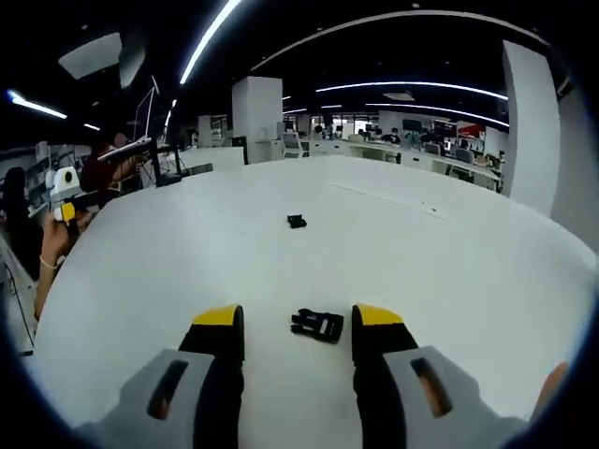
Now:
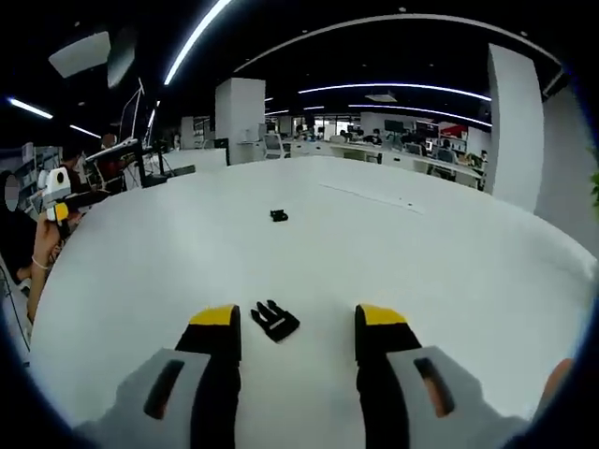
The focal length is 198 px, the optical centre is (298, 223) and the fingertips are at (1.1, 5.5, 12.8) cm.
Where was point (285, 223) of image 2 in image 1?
[303, 228]
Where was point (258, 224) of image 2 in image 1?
[272, 228]
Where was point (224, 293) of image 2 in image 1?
[231, 293]
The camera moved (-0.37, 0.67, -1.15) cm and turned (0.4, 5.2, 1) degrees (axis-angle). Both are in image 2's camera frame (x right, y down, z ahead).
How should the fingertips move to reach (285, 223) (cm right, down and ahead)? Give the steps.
Same point in image 1: (303, 228)
Lens distortion: small
With the camera's turn undone = (303, 228) rotated by (-0.4, -5.2, -1) degrees = (285, 229)
Disparity in y = 229 - 223 = 6 px, too small to triangulate
Depth by eye ≈ 26.2 cm
Right of the camera = (x - centre x) · depth / focal length = (285 - 298) · 26.2 / 198 = -1.7 cm
Down from the camera = (y - centre y) · depth / focal length = (223 - 223) · 26.2 / 198 = 0.0 cm
From the fingertips = (right, down, depth) - fingertips = (-1.7, 0.0, 26.2) - (1.1, 5.5, 12.8) = (-2.8, -5.5, 13.4) cm
Would the fingertips close on that exact spot? no
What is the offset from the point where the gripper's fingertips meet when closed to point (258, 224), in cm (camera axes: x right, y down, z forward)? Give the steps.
Same point in image 1: (272, 228)
Lens distortion: small
With the camera's turn undone = (272, 228) rotated by (-0.4, -5.2, -1) degrees = (254, 230)
Disparity in y = 230 - 224 = 6 px, too small to triangulate
Depth by eye ≈ 26.0 cm
Right of the camera = (x - centre x) · depth / focal length = (258 - 298) · 26.0 / 198 = -5.3 cm
Down from the camera = (y - centre y) · depth / focal length = (224 - 223) · 26.0 / 198 = 0.1 cm
From the fingertips = (right, down, depth) - fingertips = (-5.3, 0.1, 26.0) - (1.1, 5.5, 12.8) = (-6.4, -5.4, 13.2) cm
Would the fingertips close on that exact spot? no
